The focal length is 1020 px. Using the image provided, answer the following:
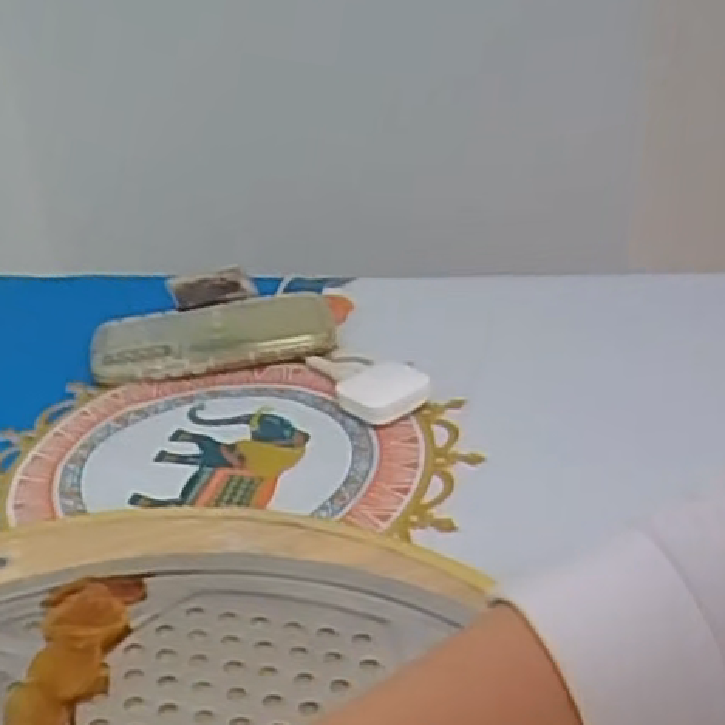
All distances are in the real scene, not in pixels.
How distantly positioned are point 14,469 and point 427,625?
281mm

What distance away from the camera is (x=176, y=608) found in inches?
18.68

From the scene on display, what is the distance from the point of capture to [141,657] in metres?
0.45

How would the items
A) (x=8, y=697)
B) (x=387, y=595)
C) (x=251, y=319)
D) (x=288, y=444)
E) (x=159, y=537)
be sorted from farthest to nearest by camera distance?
1. (x=251, y=319)
2. (x=288, y=444)
3. (x=159, y=537)
4. (x=387, y=595)
5. (x=8, y=697)

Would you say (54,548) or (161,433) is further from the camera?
(161,433)

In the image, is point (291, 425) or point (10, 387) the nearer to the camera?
point (291, 425)

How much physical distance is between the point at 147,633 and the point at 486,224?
70.3 centimetres

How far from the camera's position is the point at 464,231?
1.07 meters

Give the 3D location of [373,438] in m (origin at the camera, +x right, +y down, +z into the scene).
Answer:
(0.006, 0.044, 0.595)

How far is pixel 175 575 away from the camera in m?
0.49

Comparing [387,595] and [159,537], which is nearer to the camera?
[387,595]

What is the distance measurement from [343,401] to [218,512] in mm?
119

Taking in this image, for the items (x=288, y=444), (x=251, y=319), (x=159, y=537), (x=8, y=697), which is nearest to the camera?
(x=8, y=697)

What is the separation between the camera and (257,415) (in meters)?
0.63

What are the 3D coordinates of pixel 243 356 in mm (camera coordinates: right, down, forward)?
(-79, -4, 681)

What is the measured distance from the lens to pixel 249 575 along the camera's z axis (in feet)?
1.61

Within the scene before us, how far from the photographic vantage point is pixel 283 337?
686 mm

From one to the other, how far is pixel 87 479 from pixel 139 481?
0.03 metres

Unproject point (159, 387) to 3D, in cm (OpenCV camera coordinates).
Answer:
(-13.2, 1.6, 66.7)

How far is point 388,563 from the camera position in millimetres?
490

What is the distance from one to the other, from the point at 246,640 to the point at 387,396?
0.20 m

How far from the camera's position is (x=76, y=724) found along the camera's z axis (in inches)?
16.51

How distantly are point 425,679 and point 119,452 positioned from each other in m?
0.33
